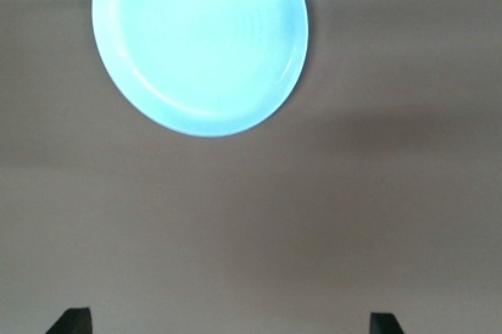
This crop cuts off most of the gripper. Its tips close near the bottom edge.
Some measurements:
Would moving the gripper 10 cm in its pointing direction leave it still before the plate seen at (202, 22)? (yes/no)
Answer: yes
side-to-side offset of the plate from fingertips
Measure in cm. Number only. Count right as positive.
Answer: -4.0
Wrist camera view: which way, up or down, to aim the gripper at the plate?
Answer: up
